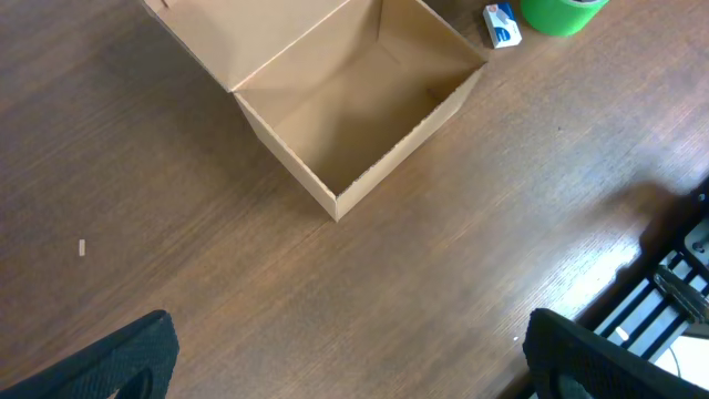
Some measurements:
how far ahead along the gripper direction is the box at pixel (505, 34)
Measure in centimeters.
40.5
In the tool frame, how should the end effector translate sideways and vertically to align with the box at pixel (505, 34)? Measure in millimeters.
181 to the right and 61 up
